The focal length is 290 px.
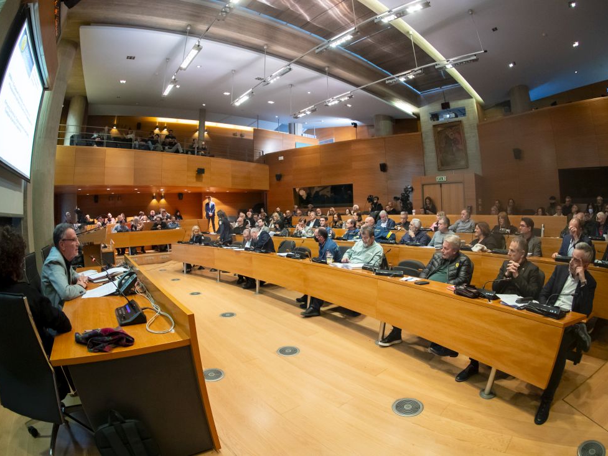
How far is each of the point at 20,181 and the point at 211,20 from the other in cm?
674

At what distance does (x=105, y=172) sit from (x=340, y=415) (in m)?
12.2

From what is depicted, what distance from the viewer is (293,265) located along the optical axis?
4402 mm

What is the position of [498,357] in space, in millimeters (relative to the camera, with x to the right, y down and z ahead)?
(1466, 973, 2158)

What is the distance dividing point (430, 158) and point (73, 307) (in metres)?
12.5

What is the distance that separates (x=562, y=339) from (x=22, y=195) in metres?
5.67

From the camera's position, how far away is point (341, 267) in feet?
12.2

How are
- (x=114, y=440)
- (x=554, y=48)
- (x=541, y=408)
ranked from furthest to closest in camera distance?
(x=554, y=48)
(x=541, y=408)
(x=114, y=440)

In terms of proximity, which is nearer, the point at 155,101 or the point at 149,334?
the point at 149,334

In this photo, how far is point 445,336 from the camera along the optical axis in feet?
8.24

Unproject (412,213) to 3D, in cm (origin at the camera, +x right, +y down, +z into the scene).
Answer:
(407, -54, 1078)

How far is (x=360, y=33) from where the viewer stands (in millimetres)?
9053

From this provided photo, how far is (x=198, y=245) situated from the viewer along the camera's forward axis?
702 centimetres

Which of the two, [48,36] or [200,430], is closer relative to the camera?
[200,430]

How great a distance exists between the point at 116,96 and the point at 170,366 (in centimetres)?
1474

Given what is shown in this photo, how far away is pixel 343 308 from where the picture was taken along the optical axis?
14.7ft

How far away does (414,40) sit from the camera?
8.66m

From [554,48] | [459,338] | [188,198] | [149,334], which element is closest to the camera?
[149,334]

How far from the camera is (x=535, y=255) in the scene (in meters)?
4.11

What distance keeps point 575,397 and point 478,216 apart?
26.2ft

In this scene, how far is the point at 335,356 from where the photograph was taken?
9.70 feet

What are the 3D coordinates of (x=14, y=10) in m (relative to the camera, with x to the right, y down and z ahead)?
(-2.53, -1.90, 2.59)

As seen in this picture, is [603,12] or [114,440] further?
[603,12]
